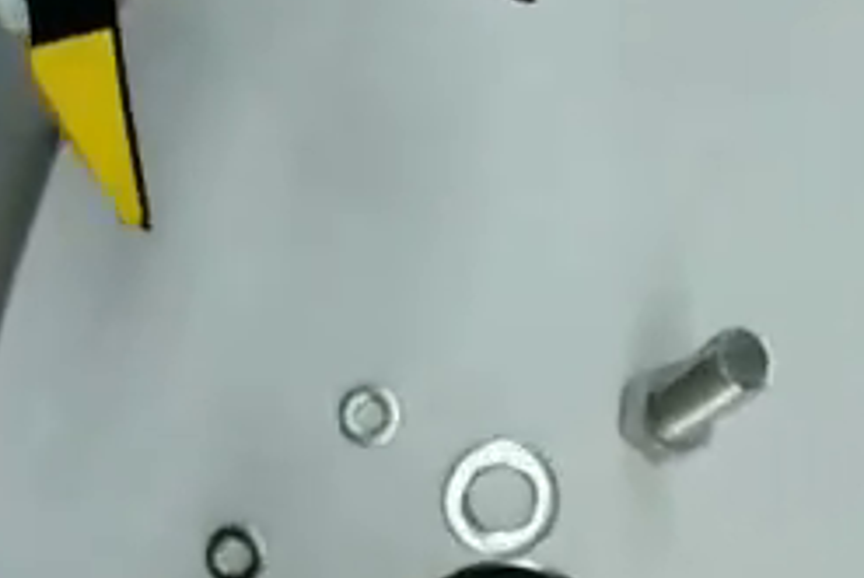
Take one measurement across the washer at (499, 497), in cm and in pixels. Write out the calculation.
Real size ~ 3.4 cm
Edge pixels: (445, 497), (554, 497)
Apparent size = 554 - 445 = 109 px
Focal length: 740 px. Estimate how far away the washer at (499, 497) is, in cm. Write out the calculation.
Distance from the camera = focal length * real size / apparent size = 740 * 3.4 / 109 = 23.1 cm
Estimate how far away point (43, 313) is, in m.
0.234
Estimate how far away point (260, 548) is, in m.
0.216
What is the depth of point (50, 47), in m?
0.140
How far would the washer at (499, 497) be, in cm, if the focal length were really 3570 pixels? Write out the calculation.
Distance from the camera = focal length * real size / apparent size = 3570 * 3.4 / 109 = 111.4 cm
